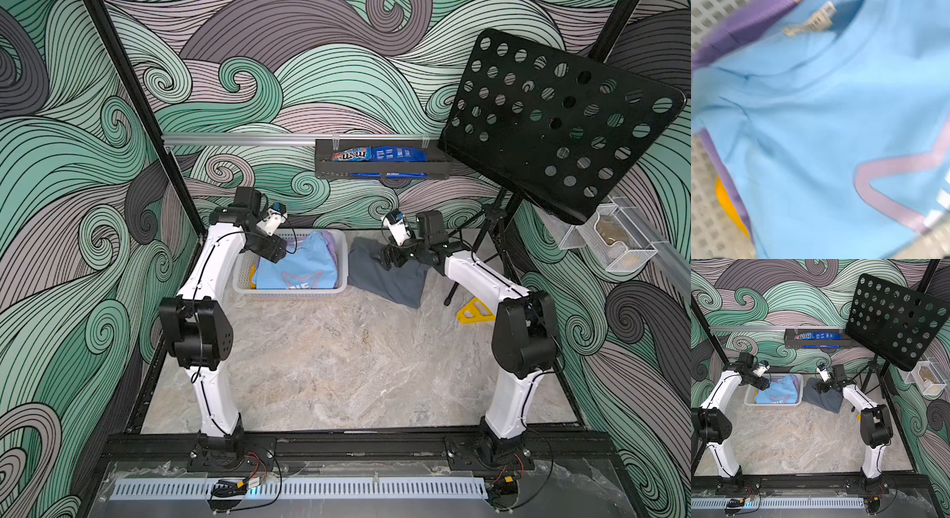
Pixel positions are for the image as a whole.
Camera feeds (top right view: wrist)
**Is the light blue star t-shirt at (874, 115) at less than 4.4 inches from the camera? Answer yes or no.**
no

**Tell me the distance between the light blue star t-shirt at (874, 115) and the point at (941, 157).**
2.3 inches

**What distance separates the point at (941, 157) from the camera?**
8.4 inches

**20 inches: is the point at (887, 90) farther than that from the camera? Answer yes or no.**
no

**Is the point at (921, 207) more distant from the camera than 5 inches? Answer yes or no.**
yes

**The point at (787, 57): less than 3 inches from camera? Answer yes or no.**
no

